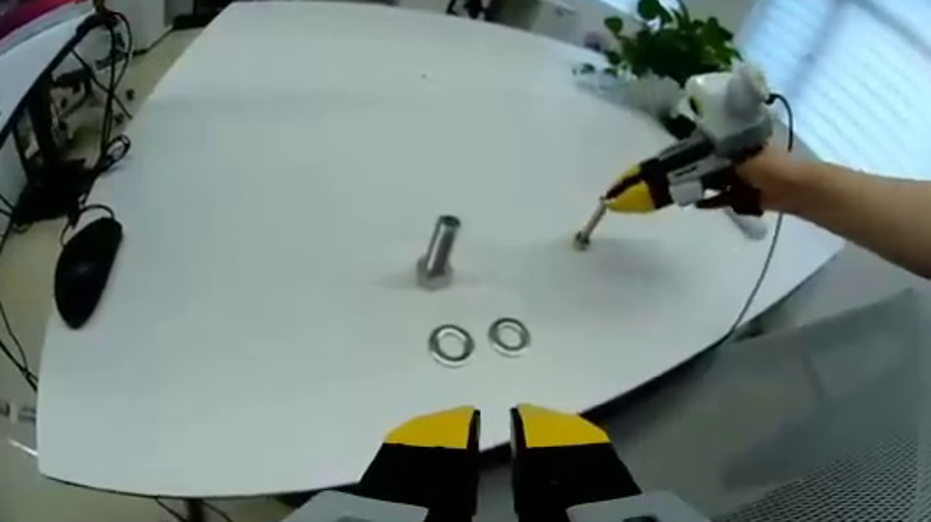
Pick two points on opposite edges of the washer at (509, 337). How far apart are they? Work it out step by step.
Actual size ≈ 3.6 cm
Opposite edges: (494, 322), (524, 352)
Size in the image = √((524 - 494)² + (352 - 322)²) = 42 px
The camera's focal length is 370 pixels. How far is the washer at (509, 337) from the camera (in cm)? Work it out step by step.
Depth = focal length × actual size / size in the image = 370 × 3.6 / 42 = 31.7 cm
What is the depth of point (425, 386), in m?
0.26
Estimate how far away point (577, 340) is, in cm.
32.8
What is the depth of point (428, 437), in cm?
8.7
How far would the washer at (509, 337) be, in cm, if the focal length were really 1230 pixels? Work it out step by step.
Depth = focal length × actual size / size in the image = 1230 × 3.6 / 42 = 105.4 cm
